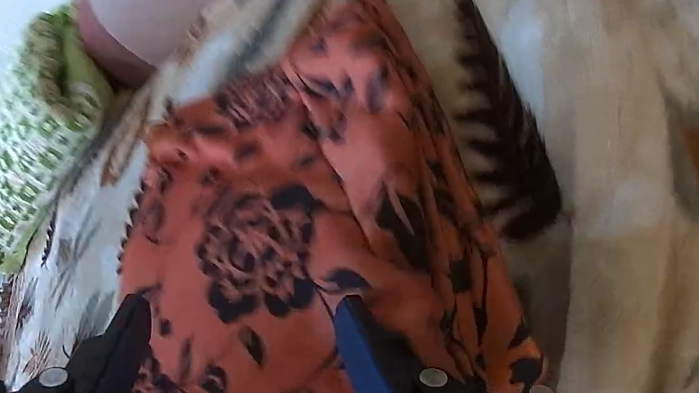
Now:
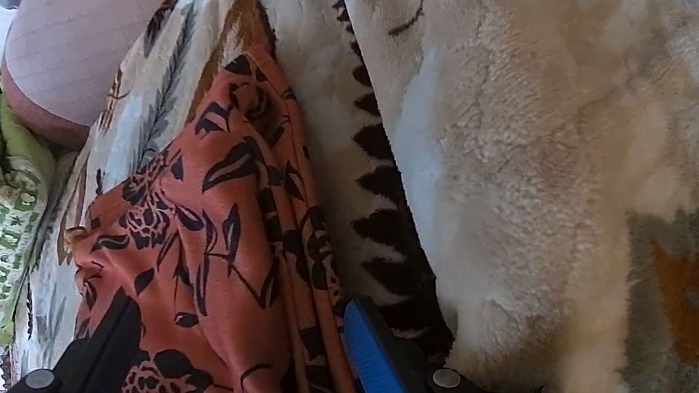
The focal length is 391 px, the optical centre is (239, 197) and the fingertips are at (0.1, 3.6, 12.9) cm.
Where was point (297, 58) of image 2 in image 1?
[404, 5]
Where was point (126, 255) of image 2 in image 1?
[225, 138]
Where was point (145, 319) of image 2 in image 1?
[253, 177]
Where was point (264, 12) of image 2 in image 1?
out of view
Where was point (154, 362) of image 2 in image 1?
[265, 195]
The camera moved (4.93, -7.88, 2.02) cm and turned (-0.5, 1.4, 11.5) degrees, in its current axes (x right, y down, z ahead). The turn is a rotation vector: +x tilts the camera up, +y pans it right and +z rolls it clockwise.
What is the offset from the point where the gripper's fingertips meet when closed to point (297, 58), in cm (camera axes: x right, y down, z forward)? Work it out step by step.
Match in image 1: (404, 5)
Lens distortion: too large to triangulate
Depth by eye ≈ 22.1 cm
Right of the camera ≈ 3.5 cm
Down from the camera ≈ -8.3 cm
Offset = (right, down, depth) - fingertips = (3.5, -8.3, 22.1) - (0.1, 3.6, 12.9) = (3.4, -11.9, 9.2) cm
If I closed now, would that point be between the fingertips? no
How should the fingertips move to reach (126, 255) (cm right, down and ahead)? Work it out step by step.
Match in image 1: (225, 138)
Lens distortion: small
With the camera's turn undone = (225, 138) rotated by (0.5, -1.4, -11.5) degrees = (204, 139)
Shift in y = 139 - 255 = -116 px
Pixels from centre = 139 - 197 = -58 px
Depth = (focal length × move down - pixels from centre × move ahead) / shift = (391 × (-7.88) - (-58) × 2.02) / (-116) = (-3081.08 - (-117.16)) / (-116) = -2963.92 / (-116) = 25.6 cm
Right of the camera ≈ -7.6 cm
Down from the camera ≈ 3.9 cm
Offset = (right, down, depth) - fingertips = (-7.6, 3.9, 25.6) - (0.1, 3.6, 12.9) = (-7.7, 0.3, 12.7) cm
If I closed now, would that point be between the fingertips? no
